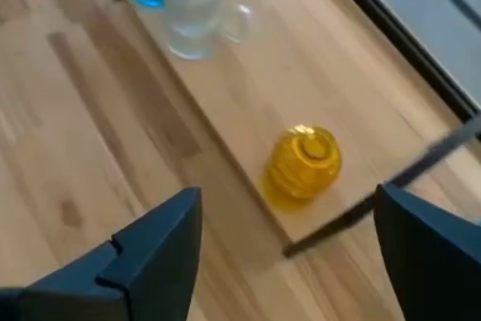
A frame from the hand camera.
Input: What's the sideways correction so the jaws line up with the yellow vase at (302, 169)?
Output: 3.1cm to the right.
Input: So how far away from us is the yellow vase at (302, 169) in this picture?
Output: 33.2cm.
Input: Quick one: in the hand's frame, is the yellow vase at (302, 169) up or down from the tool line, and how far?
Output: 8.9cm down.
